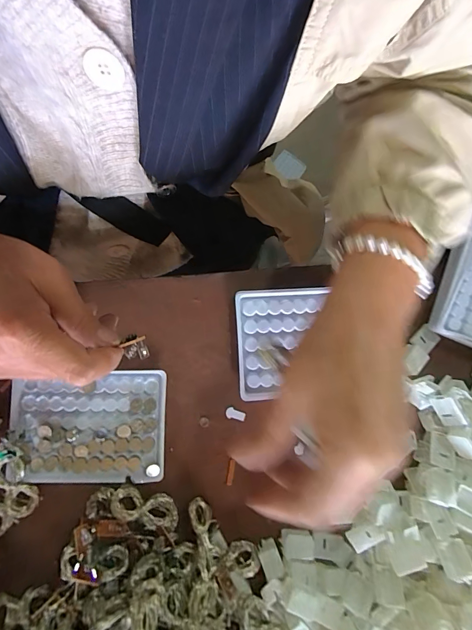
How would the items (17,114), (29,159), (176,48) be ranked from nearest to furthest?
(176,48) → (17,114) → (29,159)

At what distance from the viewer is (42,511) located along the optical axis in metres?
0.30

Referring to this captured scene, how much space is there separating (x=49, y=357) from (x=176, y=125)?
0.523 ft

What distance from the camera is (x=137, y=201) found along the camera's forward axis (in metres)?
0.34

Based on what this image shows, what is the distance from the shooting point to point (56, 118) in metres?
0.21

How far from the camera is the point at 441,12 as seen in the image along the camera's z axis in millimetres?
181

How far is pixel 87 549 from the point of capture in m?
0.27

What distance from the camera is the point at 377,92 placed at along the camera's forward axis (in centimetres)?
25.8

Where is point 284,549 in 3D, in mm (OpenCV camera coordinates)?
(38, 194, 322)

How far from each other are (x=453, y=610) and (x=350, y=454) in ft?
0.77

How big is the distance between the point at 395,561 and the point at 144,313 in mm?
288

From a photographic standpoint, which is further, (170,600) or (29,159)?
(170,600)

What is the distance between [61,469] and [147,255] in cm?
23.6

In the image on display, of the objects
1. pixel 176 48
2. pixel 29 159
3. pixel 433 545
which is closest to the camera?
pixel 176 48

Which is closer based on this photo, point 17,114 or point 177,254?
point 17,114

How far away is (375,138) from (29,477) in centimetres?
37.4

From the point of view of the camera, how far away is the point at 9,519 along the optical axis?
28.5 centimetres

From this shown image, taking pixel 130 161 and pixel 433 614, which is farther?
pixel 433 614

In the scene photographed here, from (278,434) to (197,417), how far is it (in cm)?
11.7

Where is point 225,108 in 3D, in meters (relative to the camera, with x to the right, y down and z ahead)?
(-0.007, -0.128, 0.200)

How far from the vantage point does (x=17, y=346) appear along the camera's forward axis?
0.618ft

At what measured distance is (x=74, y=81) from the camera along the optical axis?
0.19 meters

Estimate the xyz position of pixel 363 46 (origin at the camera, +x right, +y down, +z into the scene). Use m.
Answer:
(0.066, -0.142, 0.173)
